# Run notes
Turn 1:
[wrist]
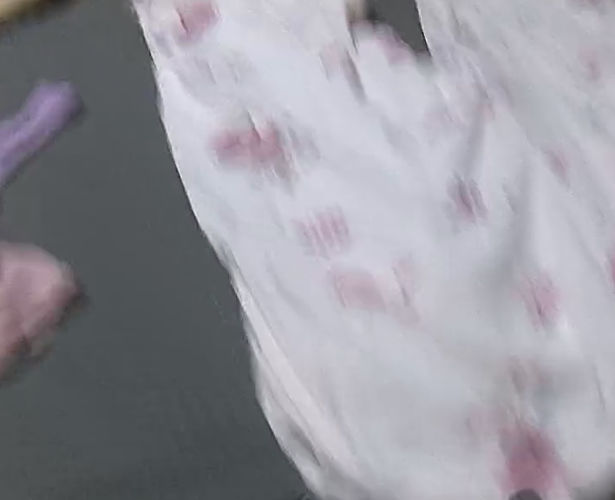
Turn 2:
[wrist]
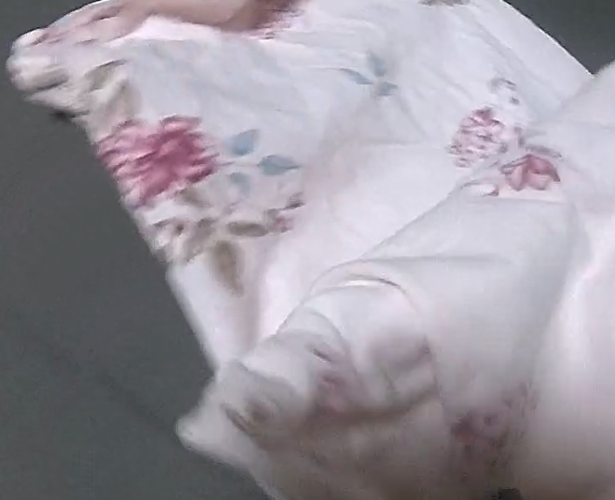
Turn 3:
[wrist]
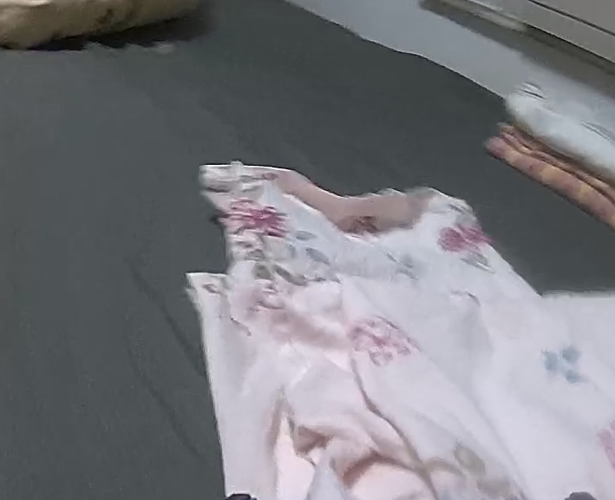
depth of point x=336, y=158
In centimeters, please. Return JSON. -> {"estimate_cm": 56.3}
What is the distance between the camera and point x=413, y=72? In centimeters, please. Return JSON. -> {"estimate_cm": 105.2}
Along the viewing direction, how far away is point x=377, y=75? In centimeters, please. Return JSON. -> {"estimate_cm": 96.7}
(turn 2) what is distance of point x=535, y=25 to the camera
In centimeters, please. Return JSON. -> {"estimate_cm": 28.1}
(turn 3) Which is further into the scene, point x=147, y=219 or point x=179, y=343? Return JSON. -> {"estimate": "point x=147, y=219"}
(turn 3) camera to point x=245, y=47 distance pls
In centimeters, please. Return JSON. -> {"estimate_cm": 91.8}
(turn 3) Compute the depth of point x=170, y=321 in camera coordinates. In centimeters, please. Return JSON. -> {"estimate_cm": 29.2}
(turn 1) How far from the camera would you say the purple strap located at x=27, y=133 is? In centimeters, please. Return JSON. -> {"estimate_cm": 49.2}
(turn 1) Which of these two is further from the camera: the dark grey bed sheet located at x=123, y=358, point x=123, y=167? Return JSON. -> {"estimate": "point x=123, y=167"}
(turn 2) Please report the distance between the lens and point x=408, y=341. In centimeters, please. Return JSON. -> {"estimate_cm": 13.9}
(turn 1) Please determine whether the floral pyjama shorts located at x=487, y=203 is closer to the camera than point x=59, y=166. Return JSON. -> {"estimate": true}
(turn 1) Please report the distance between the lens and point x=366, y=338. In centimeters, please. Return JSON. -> {"estimate_cm": 29.5}
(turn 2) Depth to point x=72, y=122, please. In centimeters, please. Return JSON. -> {"estimate_cm": 23.0}
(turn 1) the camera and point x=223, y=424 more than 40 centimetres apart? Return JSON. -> {"estimate": false}
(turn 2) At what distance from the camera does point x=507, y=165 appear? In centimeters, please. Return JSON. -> {"estimate_cm": 18.7}
